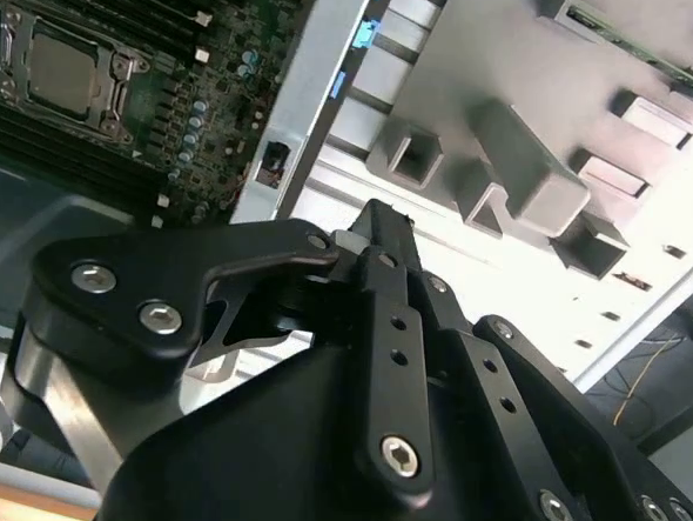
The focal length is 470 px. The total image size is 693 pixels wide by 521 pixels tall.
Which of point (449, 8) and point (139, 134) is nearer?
point (449, 8)

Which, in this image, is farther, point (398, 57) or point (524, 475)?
point (398, 57)

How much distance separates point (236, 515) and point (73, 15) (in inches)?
13.63

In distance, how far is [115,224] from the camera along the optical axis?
1.209ft

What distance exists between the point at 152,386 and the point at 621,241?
1.194 ft

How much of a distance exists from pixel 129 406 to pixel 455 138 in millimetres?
316

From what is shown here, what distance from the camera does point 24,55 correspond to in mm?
308

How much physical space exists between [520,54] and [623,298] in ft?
0.82

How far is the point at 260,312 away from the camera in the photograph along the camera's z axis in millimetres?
112

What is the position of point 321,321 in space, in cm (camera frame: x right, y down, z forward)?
(-0.6, 1.5, 11.6)

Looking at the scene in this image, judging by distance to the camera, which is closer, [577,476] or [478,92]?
[577,476]

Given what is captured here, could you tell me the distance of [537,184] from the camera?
0.707 feet

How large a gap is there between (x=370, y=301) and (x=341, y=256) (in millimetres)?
30

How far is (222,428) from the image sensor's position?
6.5 cm

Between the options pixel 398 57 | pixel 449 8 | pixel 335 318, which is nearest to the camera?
pixel 335 318

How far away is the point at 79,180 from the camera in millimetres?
361

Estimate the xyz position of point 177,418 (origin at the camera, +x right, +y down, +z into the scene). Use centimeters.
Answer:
(-2.7, 2.5, 7.4)

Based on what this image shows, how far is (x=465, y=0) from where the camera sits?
294 mm

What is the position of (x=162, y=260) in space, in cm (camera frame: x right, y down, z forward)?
(-3.4, 0.0, 8.7)

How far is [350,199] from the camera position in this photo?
38.2 centimetres

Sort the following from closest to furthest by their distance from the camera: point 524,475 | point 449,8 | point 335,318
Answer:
1. point 524,475
2. point 335,318
3. point 449,8

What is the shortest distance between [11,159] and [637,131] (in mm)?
469

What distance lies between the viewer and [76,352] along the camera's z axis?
0.07 meters
